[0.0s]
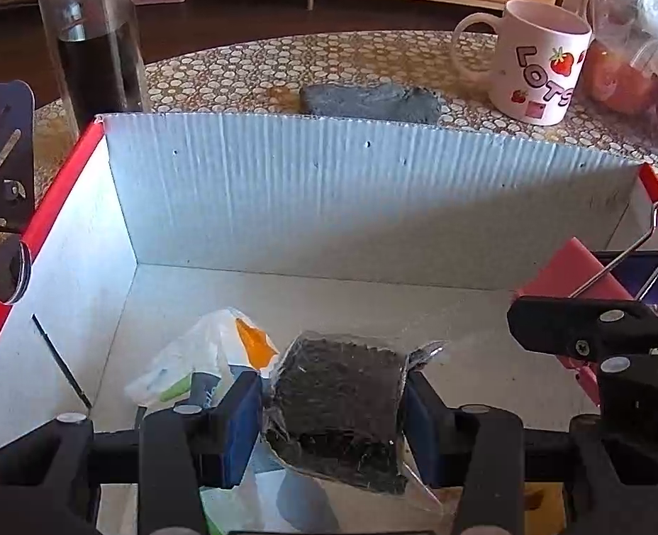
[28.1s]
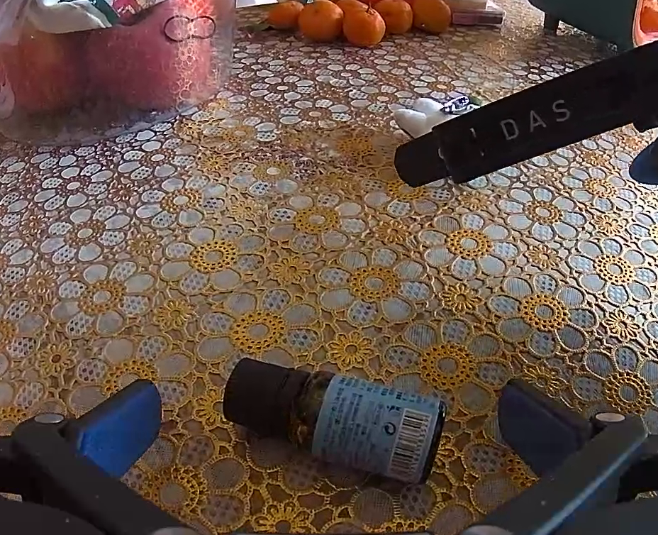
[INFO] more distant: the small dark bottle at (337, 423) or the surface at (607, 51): The surface at (607, 51).
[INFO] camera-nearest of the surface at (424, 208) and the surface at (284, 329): The surface at (284, 329).
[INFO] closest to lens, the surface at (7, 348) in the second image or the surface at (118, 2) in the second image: The surface at (7, 348) in the second image.
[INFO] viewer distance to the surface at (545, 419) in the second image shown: 10.5 cm.
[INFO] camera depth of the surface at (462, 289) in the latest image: 19.9 cm.
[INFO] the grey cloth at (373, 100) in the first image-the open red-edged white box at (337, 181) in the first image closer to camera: The open red-edged white box.
